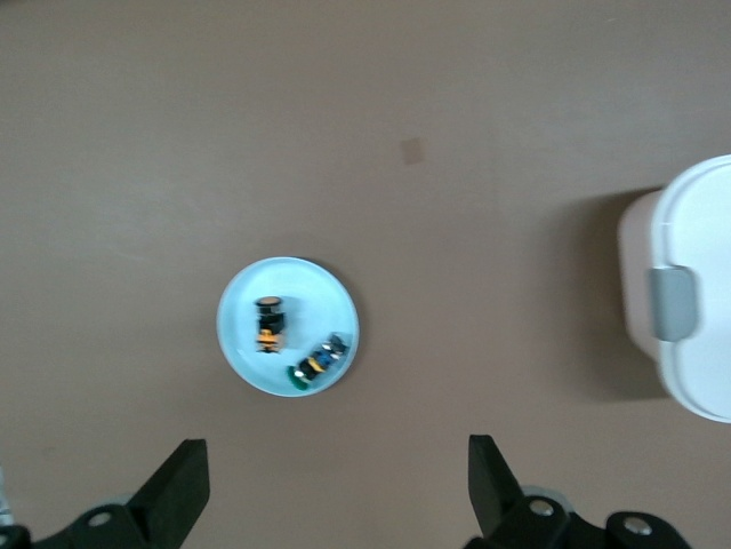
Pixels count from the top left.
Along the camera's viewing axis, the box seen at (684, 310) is 39 cm out.
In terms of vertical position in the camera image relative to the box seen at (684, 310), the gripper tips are further down.
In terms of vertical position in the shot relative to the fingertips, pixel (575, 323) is further up.
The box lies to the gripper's right.
